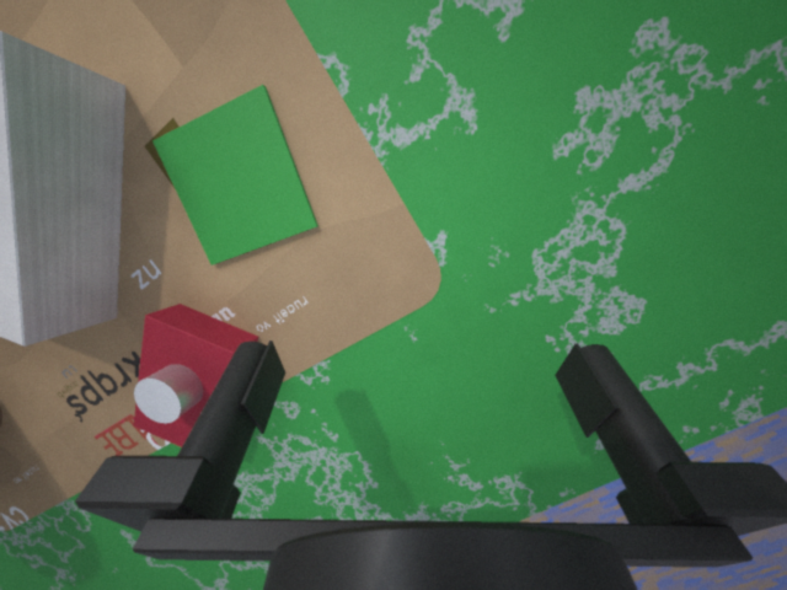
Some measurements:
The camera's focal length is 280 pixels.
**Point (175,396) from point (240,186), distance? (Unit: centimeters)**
10 centimeters

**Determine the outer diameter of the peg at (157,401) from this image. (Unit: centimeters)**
2 centimeters

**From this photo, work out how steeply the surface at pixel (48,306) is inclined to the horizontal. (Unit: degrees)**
90 degrees

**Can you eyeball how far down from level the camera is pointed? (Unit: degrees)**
73 degrees

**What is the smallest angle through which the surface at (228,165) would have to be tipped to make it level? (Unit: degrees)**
0 degrees

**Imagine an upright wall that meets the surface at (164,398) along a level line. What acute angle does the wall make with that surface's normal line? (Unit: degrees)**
0 degrees

